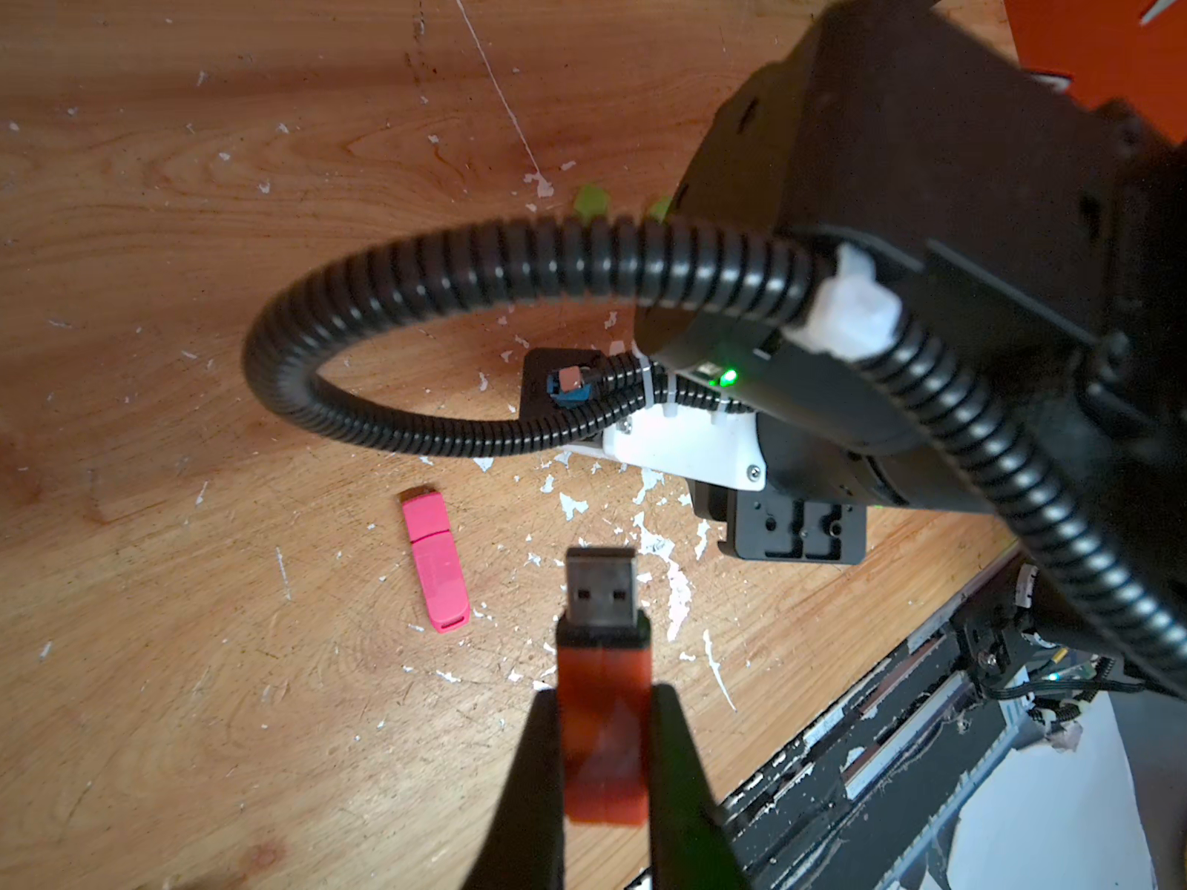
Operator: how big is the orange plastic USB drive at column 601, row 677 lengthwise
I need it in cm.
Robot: 4 cm
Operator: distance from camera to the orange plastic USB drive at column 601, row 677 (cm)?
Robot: 8 cm
